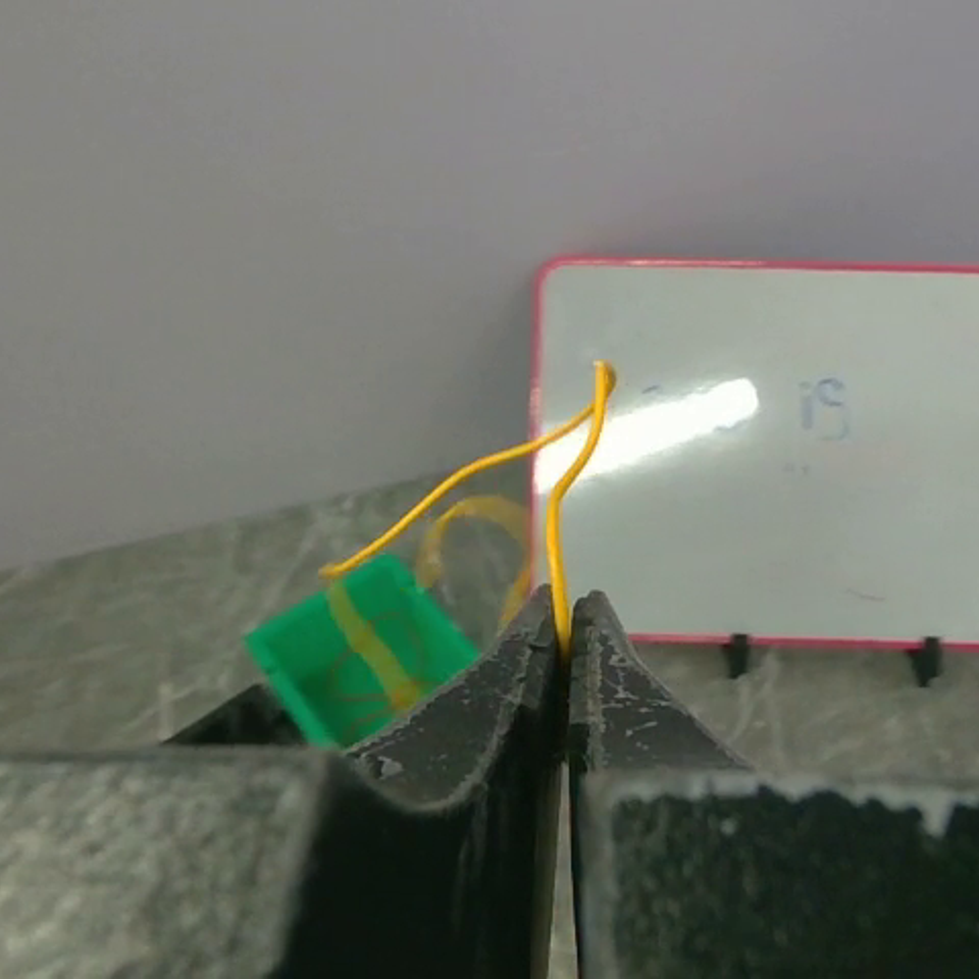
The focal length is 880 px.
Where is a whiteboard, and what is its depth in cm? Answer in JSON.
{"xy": [818, 494], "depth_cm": 69.1}
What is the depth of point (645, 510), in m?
0.69
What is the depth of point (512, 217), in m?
0.65
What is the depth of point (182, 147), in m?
0.53
